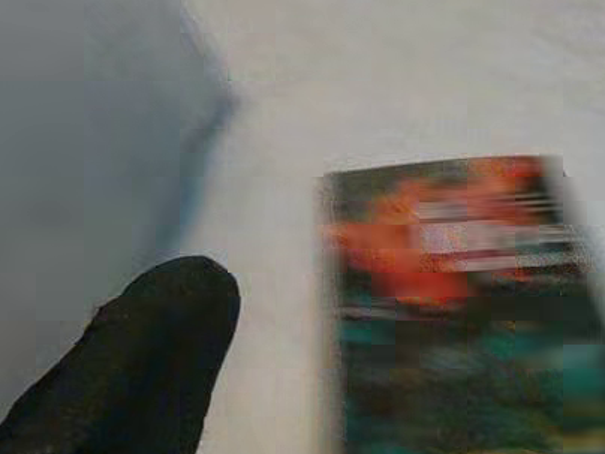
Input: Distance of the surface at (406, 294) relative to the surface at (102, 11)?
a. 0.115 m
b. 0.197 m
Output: b
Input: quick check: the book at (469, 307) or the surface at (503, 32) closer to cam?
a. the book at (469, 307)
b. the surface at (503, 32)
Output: a
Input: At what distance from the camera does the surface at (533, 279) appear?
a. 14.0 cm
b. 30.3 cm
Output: b
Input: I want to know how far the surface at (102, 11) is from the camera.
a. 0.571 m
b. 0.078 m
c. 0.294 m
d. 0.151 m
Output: c
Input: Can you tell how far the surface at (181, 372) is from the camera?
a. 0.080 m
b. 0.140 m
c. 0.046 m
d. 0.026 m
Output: a
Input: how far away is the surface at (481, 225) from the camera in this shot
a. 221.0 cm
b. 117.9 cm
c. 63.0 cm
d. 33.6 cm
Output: d
